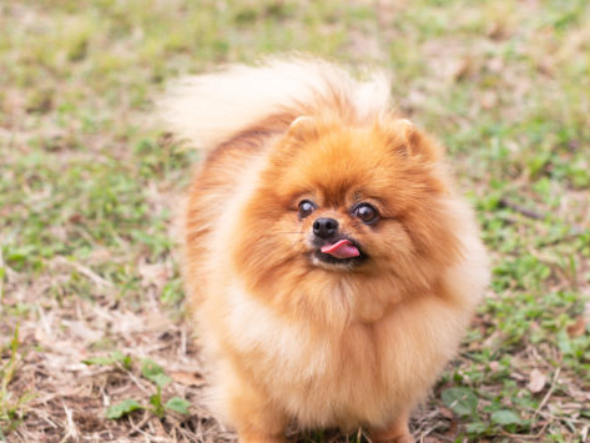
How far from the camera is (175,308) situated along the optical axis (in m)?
3.50

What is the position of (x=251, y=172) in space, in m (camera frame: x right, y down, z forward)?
(-0.14, -0.16, 2.63)

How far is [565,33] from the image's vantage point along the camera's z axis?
5634 mm

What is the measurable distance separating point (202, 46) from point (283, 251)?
3.23 metres

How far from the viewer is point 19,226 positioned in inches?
148

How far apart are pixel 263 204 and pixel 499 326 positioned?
1.53 metres

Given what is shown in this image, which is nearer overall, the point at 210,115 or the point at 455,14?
the point at 210,115

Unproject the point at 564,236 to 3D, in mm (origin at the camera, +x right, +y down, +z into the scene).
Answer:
(1306, 75, 3959)

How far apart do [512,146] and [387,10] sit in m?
1.83

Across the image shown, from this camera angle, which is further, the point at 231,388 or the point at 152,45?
the point at 152,45

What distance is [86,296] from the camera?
3.49 metres

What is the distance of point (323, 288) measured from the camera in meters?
2.33

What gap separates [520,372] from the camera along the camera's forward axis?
10.8ft

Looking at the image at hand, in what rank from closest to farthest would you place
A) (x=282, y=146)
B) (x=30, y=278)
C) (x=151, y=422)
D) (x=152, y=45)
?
(x=282, y=146), (x=151, y=422), (x=30, y=278), (x=152, y=45)

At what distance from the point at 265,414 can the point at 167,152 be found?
2061 mm

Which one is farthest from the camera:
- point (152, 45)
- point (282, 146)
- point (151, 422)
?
point (152, 45)

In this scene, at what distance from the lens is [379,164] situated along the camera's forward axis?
232cm

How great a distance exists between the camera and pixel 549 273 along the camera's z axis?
375 cm

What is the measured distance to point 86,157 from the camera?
4298 mm

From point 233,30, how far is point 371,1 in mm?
1136

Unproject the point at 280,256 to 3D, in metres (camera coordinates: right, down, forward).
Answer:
(-0.04, 0.10, 2.34)

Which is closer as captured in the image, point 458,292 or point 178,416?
point 458,292

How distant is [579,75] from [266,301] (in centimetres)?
354
